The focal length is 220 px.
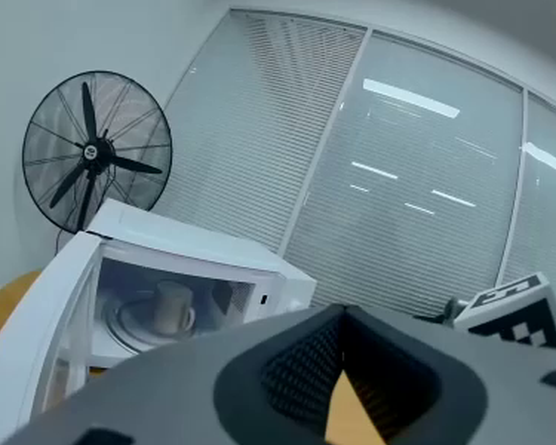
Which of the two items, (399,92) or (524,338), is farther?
(399,92)

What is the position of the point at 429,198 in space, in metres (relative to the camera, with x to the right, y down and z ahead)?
(0.710, -0.107, 0.893)

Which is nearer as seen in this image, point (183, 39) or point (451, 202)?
point (451, 202)

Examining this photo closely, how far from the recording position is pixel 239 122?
1.212 metres

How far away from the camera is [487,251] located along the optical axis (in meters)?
0.789

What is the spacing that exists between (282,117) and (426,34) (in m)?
1.111

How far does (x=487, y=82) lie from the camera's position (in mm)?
804

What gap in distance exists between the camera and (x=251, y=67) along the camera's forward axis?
123.4 centimetres

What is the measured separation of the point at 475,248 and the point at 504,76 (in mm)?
1154

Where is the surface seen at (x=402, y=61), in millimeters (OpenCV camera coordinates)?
(681, -952, 967)

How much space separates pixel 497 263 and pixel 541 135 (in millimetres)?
896

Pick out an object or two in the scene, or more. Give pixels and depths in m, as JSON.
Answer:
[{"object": "pale cup", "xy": [171, 307], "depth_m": 0.452}]

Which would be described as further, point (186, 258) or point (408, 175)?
point (408, 175)

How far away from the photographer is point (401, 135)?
0.950 m

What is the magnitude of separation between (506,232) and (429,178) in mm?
520

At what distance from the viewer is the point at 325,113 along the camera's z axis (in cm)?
107.4

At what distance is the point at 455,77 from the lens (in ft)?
2.846

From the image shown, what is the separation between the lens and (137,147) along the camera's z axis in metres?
1.088
